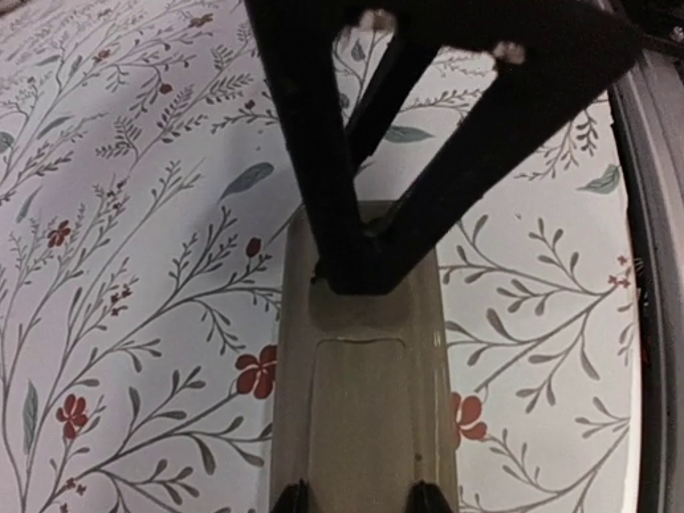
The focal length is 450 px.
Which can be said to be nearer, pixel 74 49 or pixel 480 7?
pixel 480 7

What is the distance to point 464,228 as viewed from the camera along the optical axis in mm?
162

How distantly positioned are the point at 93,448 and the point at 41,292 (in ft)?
0.25

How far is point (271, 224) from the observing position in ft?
0.56

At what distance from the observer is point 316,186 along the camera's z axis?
0.08 metres

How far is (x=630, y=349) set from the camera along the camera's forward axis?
129mm

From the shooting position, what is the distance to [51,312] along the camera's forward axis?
0.16 m

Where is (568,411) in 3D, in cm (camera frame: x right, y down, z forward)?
(7.0, 4.8, 12.2)

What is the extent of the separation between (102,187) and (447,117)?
0.16 m

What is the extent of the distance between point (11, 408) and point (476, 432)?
0.561ft

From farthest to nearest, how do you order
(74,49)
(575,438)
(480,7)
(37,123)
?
(74,49) → (37,123) → (575,438) → (480,7)

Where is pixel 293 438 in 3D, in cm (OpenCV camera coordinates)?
(-1.3, 4.6, 10.9)

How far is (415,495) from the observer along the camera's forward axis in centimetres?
8.5

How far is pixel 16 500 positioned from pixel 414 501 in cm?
14.4

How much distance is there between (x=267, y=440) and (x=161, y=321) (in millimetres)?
59

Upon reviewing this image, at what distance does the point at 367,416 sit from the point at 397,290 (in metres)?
0.04

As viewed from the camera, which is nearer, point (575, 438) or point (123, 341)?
point (575, 438)

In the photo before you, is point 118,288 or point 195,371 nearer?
point 195,371

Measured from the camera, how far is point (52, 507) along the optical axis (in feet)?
0.39

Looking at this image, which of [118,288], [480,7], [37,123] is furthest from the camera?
[37,123]

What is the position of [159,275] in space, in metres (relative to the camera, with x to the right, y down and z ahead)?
(-0.070, 0.007, 0.164)

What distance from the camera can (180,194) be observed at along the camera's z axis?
18.5 cm

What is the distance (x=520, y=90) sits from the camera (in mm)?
69
